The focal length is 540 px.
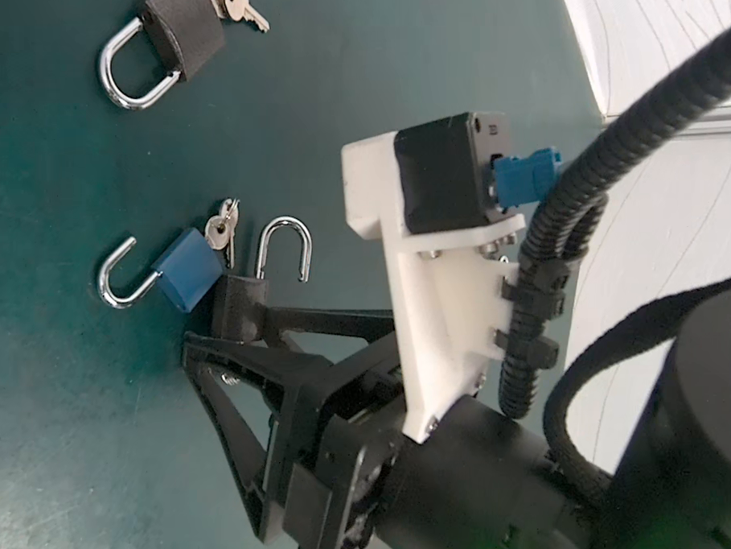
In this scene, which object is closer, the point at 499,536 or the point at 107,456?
the point at 499,536

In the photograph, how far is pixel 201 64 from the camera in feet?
0.691

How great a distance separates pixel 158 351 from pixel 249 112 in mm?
113

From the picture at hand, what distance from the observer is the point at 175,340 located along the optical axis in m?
0.225

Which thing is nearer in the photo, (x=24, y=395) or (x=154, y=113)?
(x=24, y=395)

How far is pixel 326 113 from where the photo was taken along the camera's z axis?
0.996 ft

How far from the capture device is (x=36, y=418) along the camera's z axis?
0.174 meters

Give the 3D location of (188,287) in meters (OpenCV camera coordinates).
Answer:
(-0.075, 0.005, 0.216)

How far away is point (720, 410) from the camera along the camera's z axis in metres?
0.111

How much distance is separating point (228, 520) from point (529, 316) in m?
0.184

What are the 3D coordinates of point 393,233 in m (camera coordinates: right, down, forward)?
(0.007, -0.012, 0.168)

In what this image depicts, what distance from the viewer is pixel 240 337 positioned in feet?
0.796

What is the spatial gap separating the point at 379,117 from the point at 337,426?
0.232 metres

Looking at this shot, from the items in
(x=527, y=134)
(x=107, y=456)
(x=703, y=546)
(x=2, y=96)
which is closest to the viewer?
(x=703, y=546)

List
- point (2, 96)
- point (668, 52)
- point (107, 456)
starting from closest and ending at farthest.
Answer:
point (2, 96) → point (107, 456) → point (668, 52)

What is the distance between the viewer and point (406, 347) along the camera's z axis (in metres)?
0.170

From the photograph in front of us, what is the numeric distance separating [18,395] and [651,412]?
0.593ft

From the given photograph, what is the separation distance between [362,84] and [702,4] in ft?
1.753

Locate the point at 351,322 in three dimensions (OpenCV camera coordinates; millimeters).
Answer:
(-9, 19, 239)

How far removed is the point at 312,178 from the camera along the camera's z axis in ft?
0.978

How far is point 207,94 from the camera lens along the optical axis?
0.749 ft

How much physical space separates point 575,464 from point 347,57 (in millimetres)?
232

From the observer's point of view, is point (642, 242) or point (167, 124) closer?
point (167, 124)
